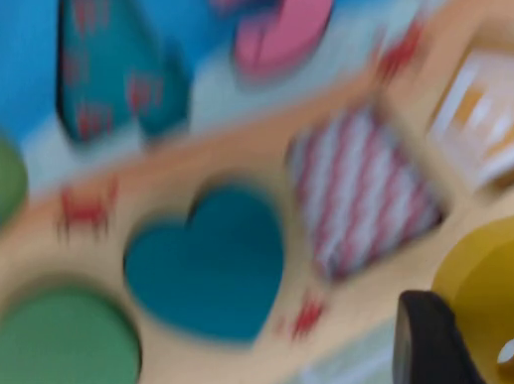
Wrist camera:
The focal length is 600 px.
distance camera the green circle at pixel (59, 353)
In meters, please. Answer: approximately 0.154 m
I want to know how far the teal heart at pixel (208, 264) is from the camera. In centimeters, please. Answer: approximately 15.9 cm
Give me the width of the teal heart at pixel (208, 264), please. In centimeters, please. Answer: approximately 4.1 cm
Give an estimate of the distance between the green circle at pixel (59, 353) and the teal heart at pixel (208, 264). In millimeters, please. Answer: approximately 43 mm
